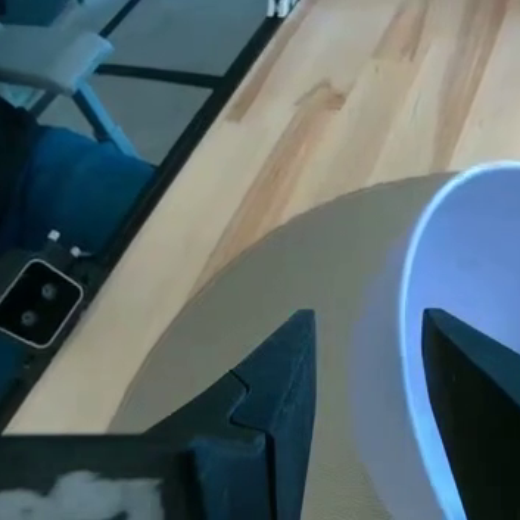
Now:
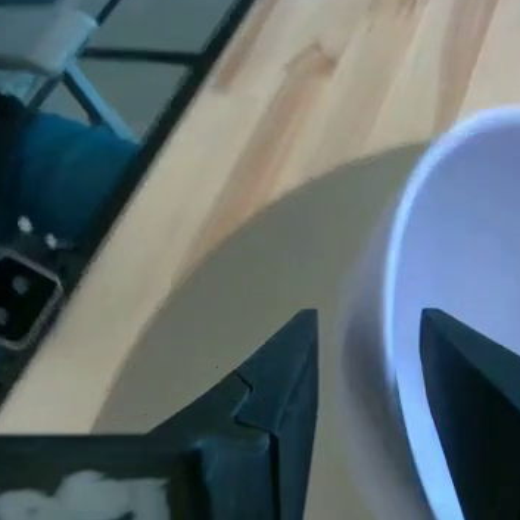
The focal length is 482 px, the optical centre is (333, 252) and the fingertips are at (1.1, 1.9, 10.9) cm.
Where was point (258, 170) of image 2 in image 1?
[269, 195]
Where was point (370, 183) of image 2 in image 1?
[373, 213]
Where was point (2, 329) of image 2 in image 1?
[28, 330]
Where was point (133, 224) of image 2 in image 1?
[150, 238]
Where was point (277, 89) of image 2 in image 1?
[289, 120]
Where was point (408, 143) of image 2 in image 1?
[408, 177]
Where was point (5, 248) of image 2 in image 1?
[34, 255]
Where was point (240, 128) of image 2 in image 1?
[254, 155]
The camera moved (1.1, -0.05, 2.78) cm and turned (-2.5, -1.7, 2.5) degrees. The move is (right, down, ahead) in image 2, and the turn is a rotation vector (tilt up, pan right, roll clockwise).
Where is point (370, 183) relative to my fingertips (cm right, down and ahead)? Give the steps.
Same point in image 1: (373, 213)
Lens distortion: small
Without the rotation = (373, 213) rotated by (2.5, 1.7, -2.5) degrees = (385, 190)
Disparity in x = 385 - 370 = 15 px
Pixels from centre = 385 - 333 = 52 px
Depth = (focal length * move right - pixels from centre * move ahead) / disparity = (482 * 1.1 - 52 * 2.78) / 15 = (530.2 - 144.56) / 15 = 385.64 / 15 = 25.7 cm
Right of the camera = (x - centre x) * depth / focal length = (370 - 333) * 25.7 / 482 = 2.0 cm
Down from the camera = (y - centre y) * depth / focal length = (183 - 252) * 25.7 / 482 = -3.7 cm
Offset = (right, down, depth) - fingertips = (2.0, -3.7, 25.7) - (1.1, 1.9, 10.9) = (0.9, -5.6, 14.8) cm
If I closed now, would that point be between the fingertips? no
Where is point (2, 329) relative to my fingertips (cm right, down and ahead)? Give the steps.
Same point in image 1: (28, 330)
Lens distortion: small
Without the rotation = (28, 330) rotated by (2.5, 1.7, -2.5) degrees = (53, 320)
Disparity in x = 53 - 2 = 51 px
Pixels from centre = 53 - 333 = -280 px
Depth = (focal length * move right - pixels from centre * move ahead) / disparity = (482 * 1.1 - (-280) * 2.78) / 51 = (530.2 - (-778.4)) / 51 = 1308.6 / 51 = 25.7 cm
Right of the camera ≈ -17.9 cm
Down from the camera ≈ 4.2 cm
Offset = (right, down, depth) - fingertips = (-17.9, 4.2, 25.7) - (1.1, 1.9, 10.9) = (-19.0, 2.3, 14.8) cm
If I closed now, would that point be between the fingertips? no
